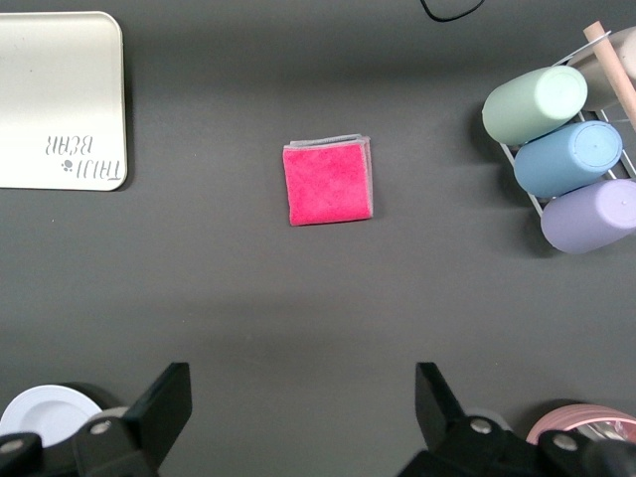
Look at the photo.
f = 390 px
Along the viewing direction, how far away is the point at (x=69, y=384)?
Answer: approx. 0.678 meters
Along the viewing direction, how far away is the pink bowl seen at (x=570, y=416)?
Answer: approx. 0.528 meters
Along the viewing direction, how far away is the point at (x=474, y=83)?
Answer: approx. 0.531 meters
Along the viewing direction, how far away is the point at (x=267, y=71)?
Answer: approx. 0.564 meters
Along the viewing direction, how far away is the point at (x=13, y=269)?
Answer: approx. 0.661 meters
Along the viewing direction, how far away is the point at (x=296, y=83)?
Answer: approx. 0.561 meters
